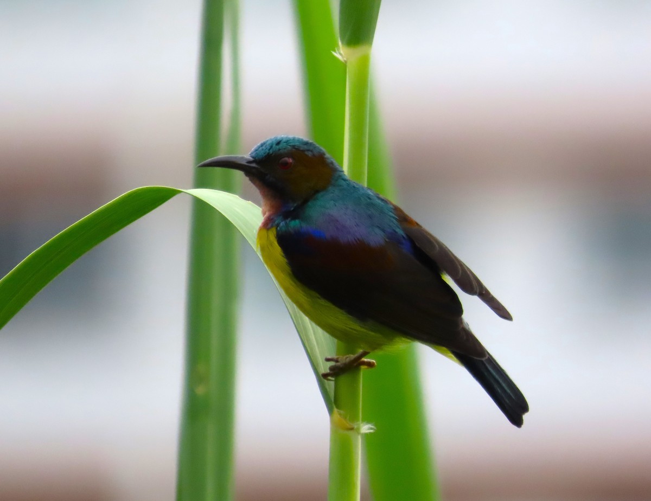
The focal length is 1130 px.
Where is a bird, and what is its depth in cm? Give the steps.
Position in the image: (364, 265)
Opposite edges: (218, 156), (526, 411)
Apparent size = √((526 - 218)² + (411 - 156)²) = 400 px
Actual size ≈ 11.8 cm
Distance from the camera = focal length · actual size / apparent size = 1130 · 11.8 / 400 = 33.3 cm
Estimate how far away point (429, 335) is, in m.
0.32
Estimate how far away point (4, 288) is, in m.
0.27
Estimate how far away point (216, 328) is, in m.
0.29
